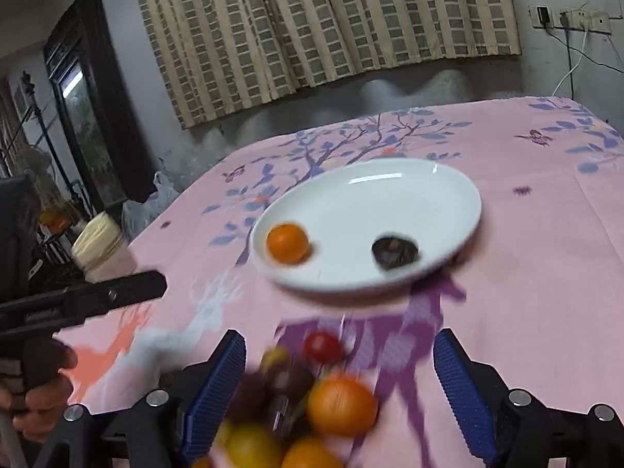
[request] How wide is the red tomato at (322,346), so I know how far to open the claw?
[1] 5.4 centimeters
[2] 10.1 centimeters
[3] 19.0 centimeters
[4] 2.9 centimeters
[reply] 4
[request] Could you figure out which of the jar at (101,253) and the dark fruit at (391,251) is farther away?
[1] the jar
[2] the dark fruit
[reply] 1
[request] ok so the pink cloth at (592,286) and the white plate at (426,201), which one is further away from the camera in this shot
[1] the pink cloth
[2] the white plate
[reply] 2
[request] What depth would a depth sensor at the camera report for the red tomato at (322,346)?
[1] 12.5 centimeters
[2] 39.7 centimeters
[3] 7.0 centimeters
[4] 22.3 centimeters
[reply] 4
